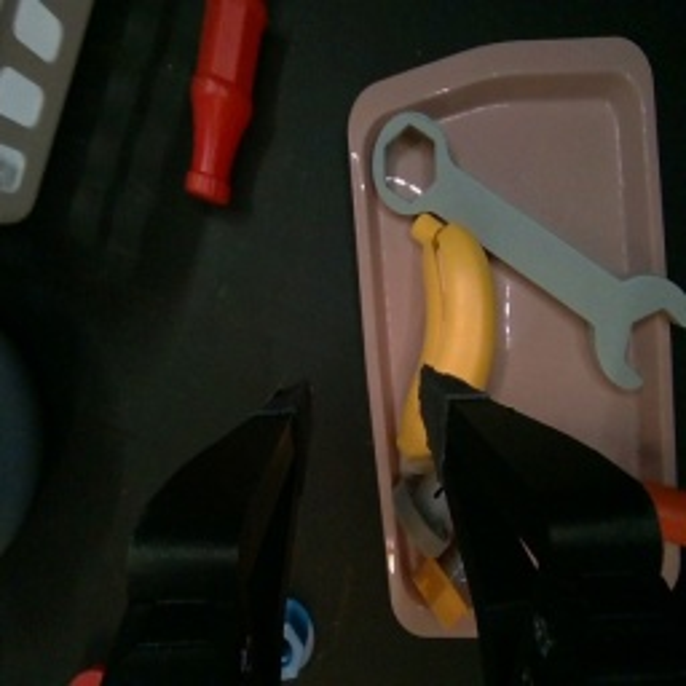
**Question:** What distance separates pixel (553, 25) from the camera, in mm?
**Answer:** 210 mm

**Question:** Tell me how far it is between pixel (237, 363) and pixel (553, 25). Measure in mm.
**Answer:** 209 mm

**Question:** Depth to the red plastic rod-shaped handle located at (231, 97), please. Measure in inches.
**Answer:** 7.8 in

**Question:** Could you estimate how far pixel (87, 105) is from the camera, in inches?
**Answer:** 9.1 in

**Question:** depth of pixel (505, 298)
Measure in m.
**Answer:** 0.216 m

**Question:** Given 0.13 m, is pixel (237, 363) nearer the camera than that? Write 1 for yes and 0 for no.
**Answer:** 0

